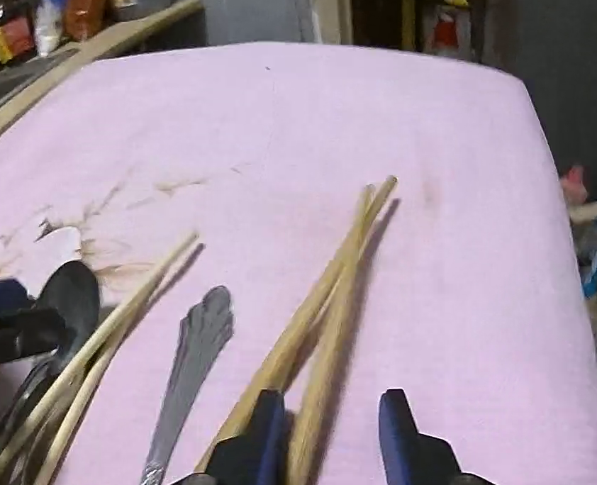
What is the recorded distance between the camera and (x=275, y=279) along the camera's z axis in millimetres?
172

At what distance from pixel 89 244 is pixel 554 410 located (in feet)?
0.711

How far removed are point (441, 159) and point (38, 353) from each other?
0.207 meters

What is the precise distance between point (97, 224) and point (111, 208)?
0.041 ft

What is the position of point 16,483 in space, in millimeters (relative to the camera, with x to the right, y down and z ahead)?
(-108, 85, 119)

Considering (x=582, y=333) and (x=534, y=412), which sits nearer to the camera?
(x=534, y=412)

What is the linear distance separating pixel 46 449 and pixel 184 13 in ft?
2.381

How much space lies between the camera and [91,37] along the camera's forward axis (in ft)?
2.084

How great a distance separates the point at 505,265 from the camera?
15.9cm

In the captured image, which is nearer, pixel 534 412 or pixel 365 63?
pixel 534 412

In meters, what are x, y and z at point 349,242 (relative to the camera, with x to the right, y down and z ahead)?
(0.020, 0.000, 0.169)

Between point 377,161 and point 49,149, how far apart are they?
0.834 ft

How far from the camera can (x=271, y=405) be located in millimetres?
106

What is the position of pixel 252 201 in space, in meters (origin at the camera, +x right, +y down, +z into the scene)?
(-0.022, -0.020, 0.211)

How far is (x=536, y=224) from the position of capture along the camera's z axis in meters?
0.176

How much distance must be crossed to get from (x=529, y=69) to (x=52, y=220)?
1060 millimetres

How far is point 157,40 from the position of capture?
67.2 cm

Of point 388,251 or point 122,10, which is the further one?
point 122,10

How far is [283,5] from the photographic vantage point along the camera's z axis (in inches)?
26.75

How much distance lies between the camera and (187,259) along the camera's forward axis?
0.620 feet

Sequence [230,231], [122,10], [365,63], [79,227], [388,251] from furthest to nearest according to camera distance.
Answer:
[122,10], [365,63], [79,227], [230,231], [388,251]

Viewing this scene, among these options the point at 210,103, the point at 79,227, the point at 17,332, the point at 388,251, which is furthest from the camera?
the point at 210,103

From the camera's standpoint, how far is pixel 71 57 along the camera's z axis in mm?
548
